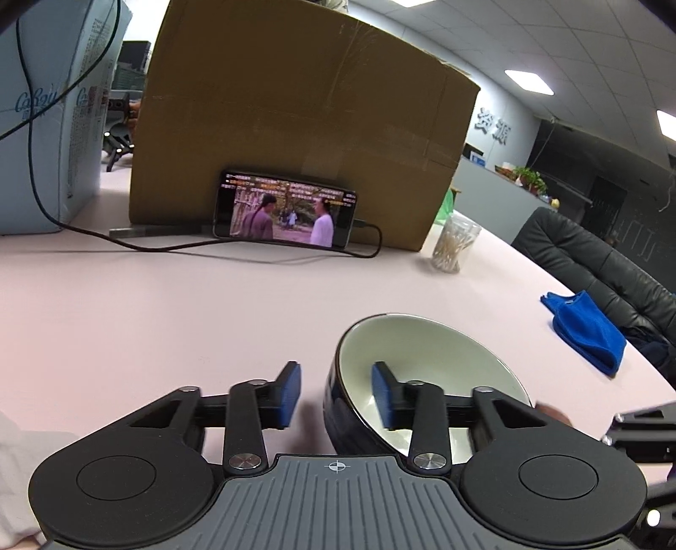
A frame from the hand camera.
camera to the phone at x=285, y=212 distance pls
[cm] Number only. 34
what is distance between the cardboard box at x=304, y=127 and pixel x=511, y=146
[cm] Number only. 581
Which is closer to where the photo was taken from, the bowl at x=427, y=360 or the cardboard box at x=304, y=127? bowl
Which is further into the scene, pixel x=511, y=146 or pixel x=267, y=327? pixel x=511, y=146
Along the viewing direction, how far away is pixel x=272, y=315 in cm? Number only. 24
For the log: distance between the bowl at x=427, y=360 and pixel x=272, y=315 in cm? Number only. 12
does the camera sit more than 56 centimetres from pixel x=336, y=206 No
